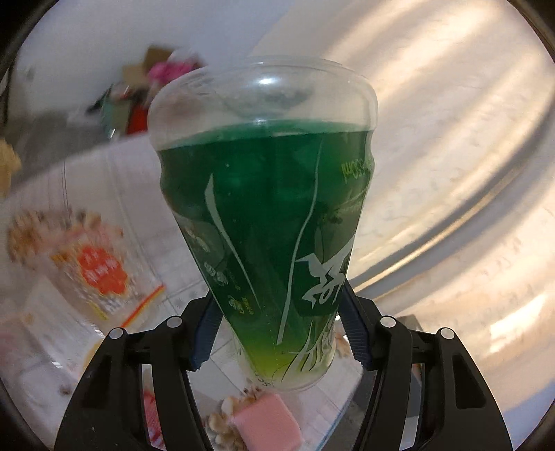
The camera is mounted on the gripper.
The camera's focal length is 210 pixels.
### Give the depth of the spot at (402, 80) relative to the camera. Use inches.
24.5 inches

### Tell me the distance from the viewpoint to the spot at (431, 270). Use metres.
0.699 metres

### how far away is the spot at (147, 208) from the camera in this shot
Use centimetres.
32.2 centimetres

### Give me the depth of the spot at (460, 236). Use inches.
24.0 inches

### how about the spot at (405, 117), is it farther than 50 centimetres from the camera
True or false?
true

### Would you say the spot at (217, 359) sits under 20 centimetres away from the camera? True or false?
false

